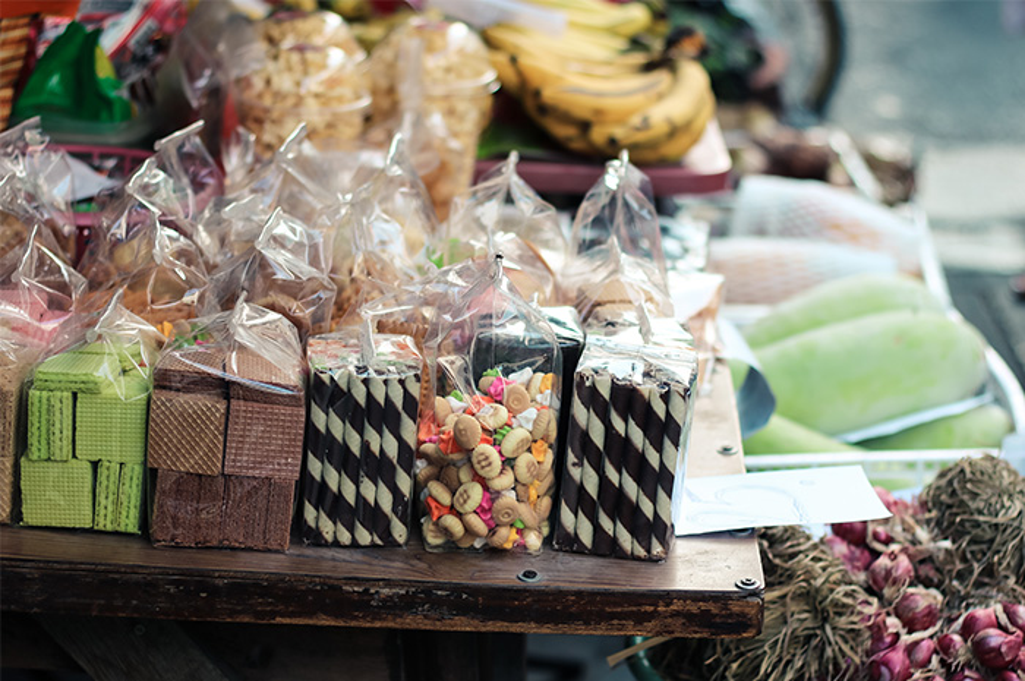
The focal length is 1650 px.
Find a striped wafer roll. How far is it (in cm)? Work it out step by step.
Pixel: (590, 473)
Endpoints: (583, 552), (596, 377)
Span in the image = √((596 - 583)² + (552 - 377)²) = 175 px
Physical span ≈ 11.5 cm
Depth = focal length × physical span / span in the image = 1650 × 11.5 / 175 = 108.4 cm
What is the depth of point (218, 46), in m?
1.51
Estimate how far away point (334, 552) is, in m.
1.08
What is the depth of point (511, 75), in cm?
170.1
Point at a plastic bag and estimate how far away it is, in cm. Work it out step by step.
Pixel: (488, 419)
Endpoints: (485, 545), (497, 258)
Span in the image = √((497 - 485)² + (545 - 258)²) = 287 px
Physical span ≈ 18.8 cm
Depth = focal length × physical span / span in the image = 1650 × 18.8 / 287 = 108.1 cm
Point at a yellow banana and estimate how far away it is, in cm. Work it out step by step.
Pixel: (658, 113)
Endpoints: (601, 150), (709, 79)
Span in the image = √((709 - 601)² + (150 - 79)²) = 129 px
Physical span ≈ 13.2 cm
Depth = focal length × physical span / span in the image = 1650 × 13.2 / 129 = 168.8 cm
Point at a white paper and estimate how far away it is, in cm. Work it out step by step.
Pixel: (779, 500)
Endpoints: (684, 505), (876, 494)
Span in the image = √((876 - 684)² + (505 - 494)²) = 192 px
Physical span ≈ 13.3 cm
Depth = focal length × physical span / span in the image = 1650 × 13.3 / 192 = 114.3 cm
